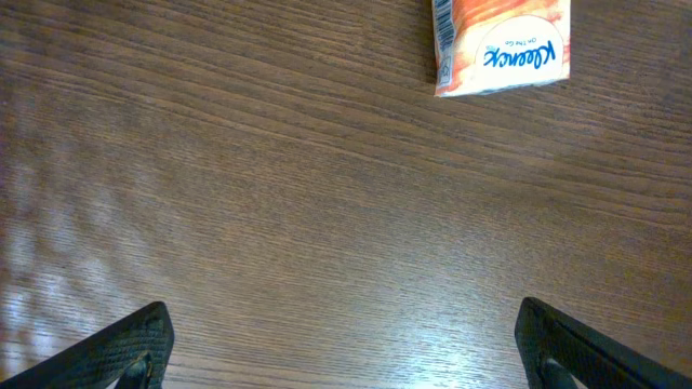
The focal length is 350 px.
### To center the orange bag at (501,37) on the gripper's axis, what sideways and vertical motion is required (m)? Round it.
Right 0.06 m, up 0.07 m.

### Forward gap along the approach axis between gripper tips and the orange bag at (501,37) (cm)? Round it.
8 cm.

